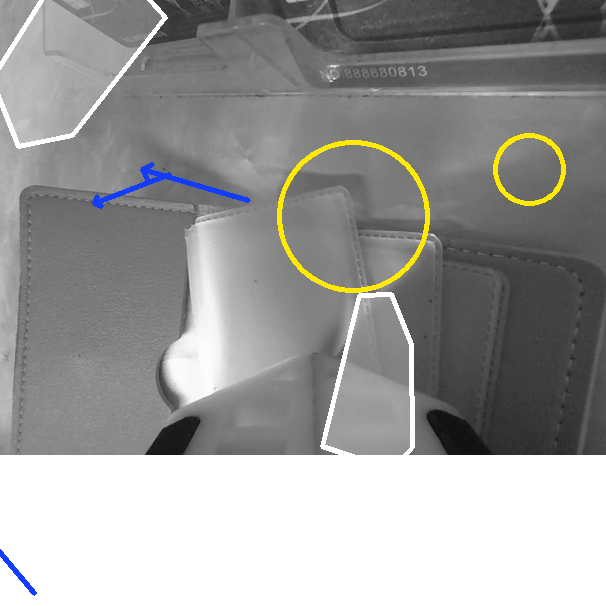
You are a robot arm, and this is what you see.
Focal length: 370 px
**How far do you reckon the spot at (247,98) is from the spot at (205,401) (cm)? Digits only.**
8.7

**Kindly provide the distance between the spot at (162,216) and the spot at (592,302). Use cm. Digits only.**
11.1

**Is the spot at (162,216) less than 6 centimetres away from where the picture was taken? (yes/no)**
No

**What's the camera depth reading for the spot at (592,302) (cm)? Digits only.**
6.6

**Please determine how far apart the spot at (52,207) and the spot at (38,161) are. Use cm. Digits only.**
13.0

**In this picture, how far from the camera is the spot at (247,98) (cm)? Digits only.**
11.6

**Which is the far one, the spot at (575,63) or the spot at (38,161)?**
spot at (38,161)

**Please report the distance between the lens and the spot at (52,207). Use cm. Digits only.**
11.4

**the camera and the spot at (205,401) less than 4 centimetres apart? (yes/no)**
No

